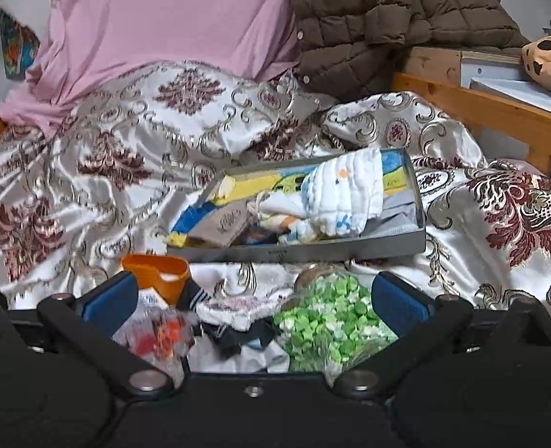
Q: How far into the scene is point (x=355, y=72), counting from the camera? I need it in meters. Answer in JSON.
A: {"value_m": 0.810}
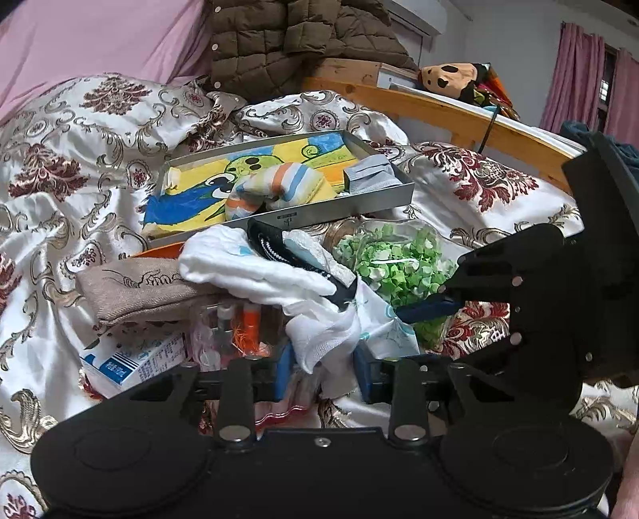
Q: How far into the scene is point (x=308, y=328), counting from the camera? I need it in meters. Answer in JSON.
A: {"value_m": 0.150}
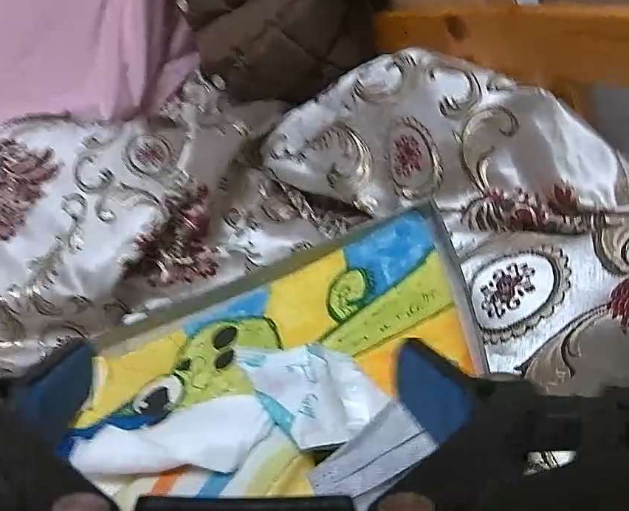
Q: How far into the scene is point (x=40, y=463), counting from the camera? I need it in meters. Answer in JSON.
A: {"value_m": 0.063}
